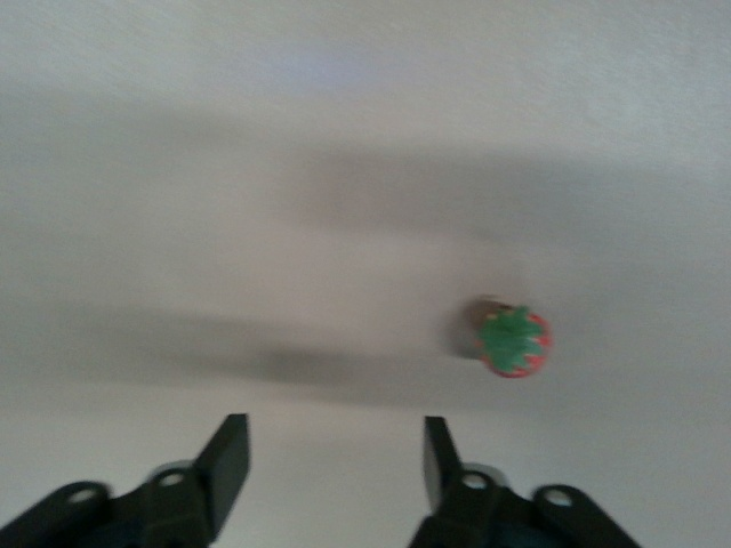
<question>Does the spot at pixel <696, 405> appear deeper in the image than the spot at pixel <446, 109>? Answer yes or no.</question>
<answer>Yes</answer>
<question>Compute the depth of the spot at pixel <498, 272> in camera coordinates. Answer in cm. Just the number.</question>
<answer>19.6</answer>
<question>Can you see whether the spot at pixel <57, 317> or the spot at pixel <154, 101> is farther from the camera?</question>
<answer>spot at pixel <57, 317></answer>
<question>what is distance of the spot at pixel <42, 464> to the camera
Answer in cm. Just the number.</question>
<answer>22.0</answer>
